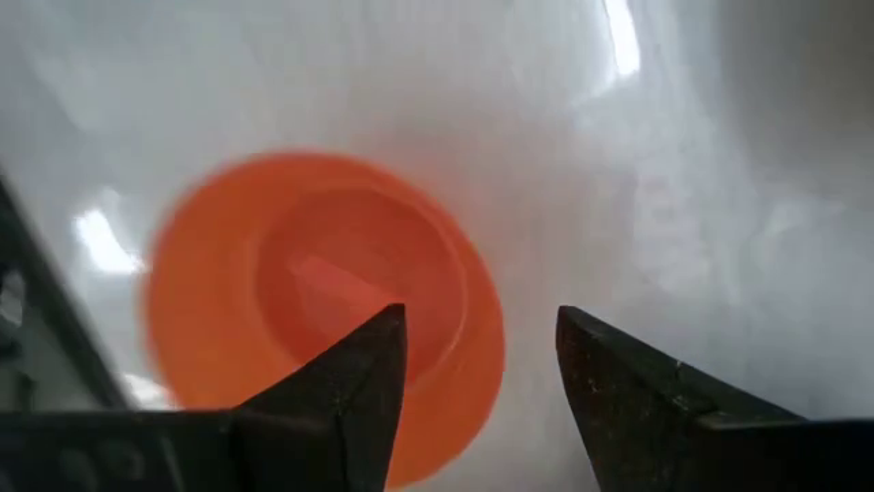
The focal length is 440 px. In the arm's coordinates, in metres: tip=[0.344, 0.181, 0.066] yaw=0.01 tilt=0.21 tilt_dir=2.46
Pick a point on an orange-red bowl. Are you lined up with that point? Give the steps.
Orange-red bowl: pixel (314, 301)
Where the gripper would land: (498, 255)
Offset right in the image: about -0.077 m
Offset up in the image: about -0.022 m
Image right, in the arm's axes = (cos(yaw), sin(yaw)) = (cos(0.01), sin(0.01)) = (1.000, 0.010)
Image up, in the arm's axes = (-sin(yaw), cos(yaw)) = (-0.010, 1.000)
Move = offset right * image right + offset up * image up = -0.077 * (1.000, 0.010) + (-0.022) * (-0.010, 1.000) = (-0.077, -0.023) m
New position = tip + move = (0.344, 0.181) + (-0.077, -0.023) = (0.267, 0.158) m
Length of the move = sqrt((-0.077)^2 + (-0.023)^2) = 0.080 m
Lined up (within 0.02 m)? 0.080 >= 0.02, so no
